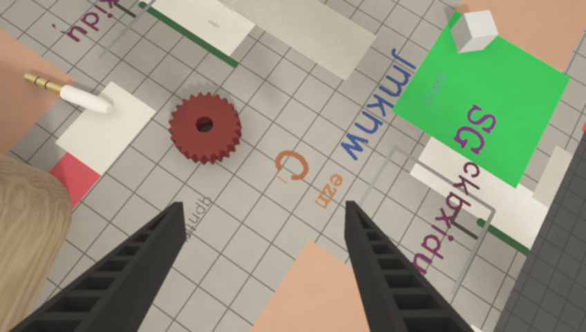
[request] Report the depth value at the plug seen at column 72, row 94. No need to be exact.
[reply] 24 cm
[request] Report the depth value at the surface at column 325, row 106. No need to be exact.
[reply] 26 cm
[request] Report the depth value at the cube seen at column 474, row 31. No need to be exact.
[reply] 26 cm
